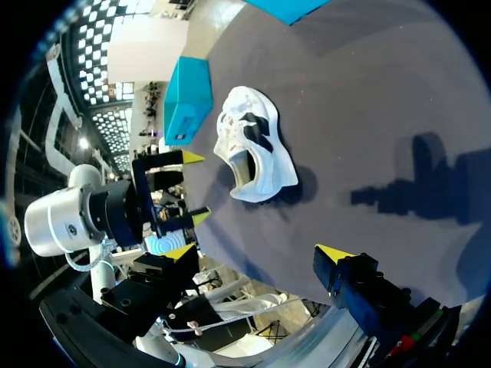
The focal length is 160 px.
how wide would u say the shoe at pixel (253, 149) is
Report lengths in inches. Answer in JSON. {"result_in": 5.2}
